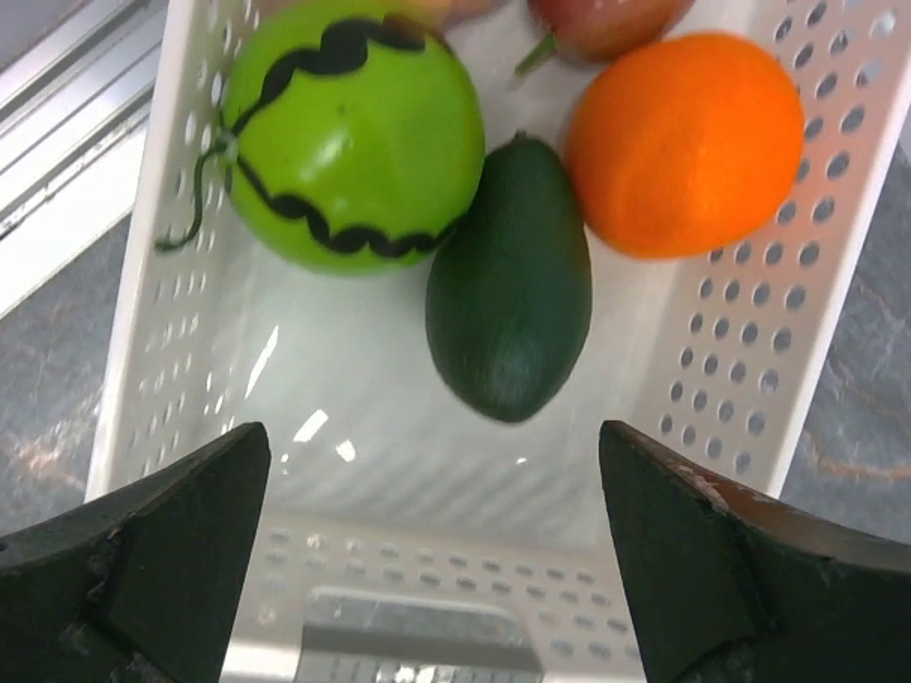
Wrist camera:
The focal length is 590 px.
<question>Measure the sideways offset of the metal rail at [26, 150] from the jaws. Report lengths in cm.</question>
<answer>Close to 15.0 centimetres to the left.</answer>
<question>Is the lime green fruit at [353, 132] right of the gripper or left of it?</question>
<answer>Left, judging by the image.</answer>
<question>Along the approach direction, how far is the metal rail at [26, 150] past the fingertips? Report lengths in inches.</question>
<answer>About 4.6 inches along the axis.</answer>
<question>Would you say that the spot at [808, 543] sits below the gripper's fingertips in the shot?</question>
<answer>Yes.</answer>
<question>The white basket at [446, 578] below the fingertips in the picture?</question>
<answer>Yes.</answer>
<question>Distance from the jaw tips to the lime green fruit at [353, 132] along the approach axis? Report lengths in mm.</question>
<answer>59 millimetres or so.</answer>
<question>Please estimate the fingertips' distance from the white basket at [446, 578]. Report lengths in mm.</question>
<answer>106 millimetres.</answer>
